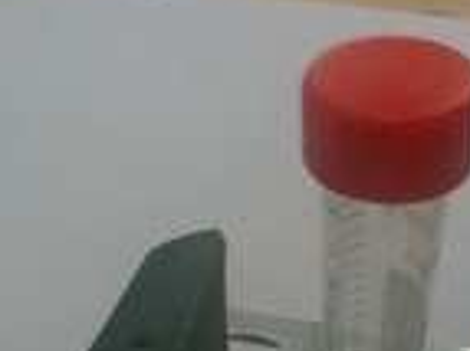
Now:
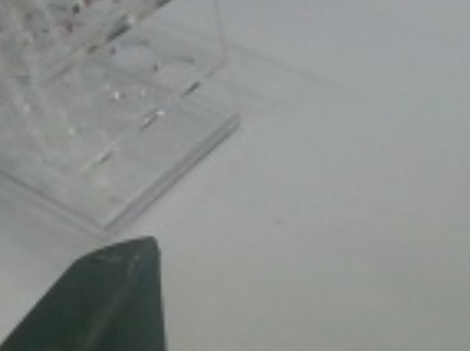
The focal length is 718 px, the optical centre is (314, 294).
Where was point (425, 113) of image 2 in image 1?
out of view
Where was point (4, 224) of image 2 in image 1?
out of view
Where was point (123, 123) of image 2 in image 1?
out of view
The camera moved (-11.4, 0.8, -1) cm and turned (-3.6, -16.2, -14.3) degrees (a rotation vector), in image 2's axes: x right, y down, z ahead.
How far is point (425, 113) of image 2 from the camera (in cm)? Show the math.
Same point in image 1: out of view, so can't triangulate
Estimated depth: about 29.9 cm
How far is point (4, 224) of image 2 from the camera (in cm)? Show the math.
Same point in image 1: out of view, so can't triangulate
Estimated depth: about 27.8 cm
